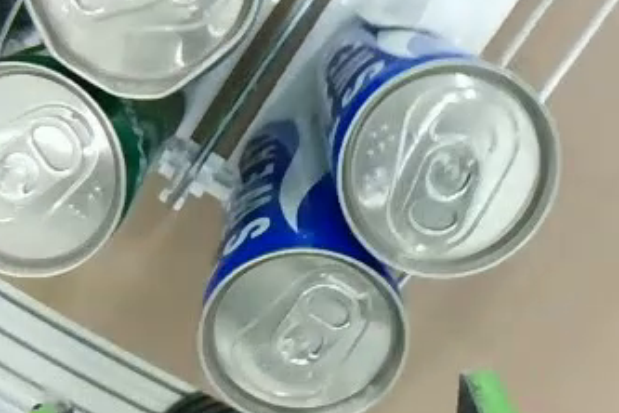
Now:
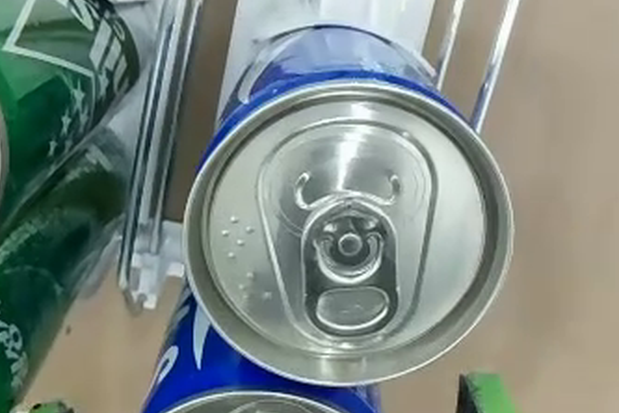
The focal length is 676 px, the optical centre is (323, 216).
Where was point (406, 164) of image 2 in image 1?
[504, 134]
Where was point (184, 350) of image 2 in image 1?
[277, 220]
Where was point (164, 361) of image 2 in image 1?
[252, 227]
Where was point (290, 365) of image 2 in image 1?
[375, 245]
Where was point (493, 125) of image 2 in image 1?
hidden
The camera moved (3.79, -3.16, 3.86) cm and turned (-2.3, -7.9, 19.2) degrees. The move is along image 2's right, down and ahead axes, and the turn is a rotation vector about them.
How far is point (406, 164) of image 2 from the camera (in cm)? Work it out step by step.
Match in image 1: (504, 134)
Lens distortion: small
With the camera's turn undone = (504, 134) rotated by (2.3, 7.9, -19.2) degrees = (564, 28)
Parallax in x = 564 - 406 = 158 px
Pixels from centre = 564 - 323 = 241 px
Depth = (focal length * move right - pixels from centre * move ahead) / parallax = (676 * 3.79 - 241 * 3.86) / 158 = (2562.04 - 930.26) / 158 = 1631.78 / 158 = 10.3 cm
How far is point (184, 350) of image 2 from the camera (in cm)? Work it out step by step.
Match in image 1: (277, 220)
Lens distortion: small
With the camera's turn undone = (277, 220) rotated by (2.3, 7.9, -19.2) degrees = (368, 193)
Parallax in x = 368 - 184 = 184 px
Pixels from centre = 368 - 323 = 45 px
Depth = (focal length * move right - pixels from centre * move ahead) / parallax = (676 * 3.79 - 45 * 3.86) / 184 = (2562.04 - 173.7) / 184 = 2388.34 / 184 = 13.0 cm
